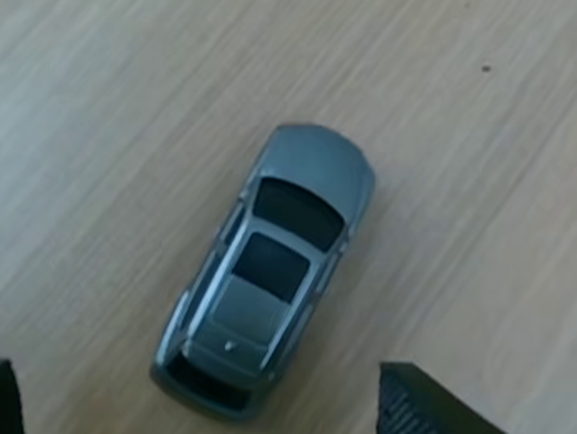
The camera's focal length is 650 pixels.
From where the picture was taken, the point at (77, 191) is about 14.9 cm away.
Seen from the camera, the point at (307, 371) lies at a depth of 14.6 cm.
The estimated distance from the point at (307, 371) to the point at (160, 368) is 3.5 cm.
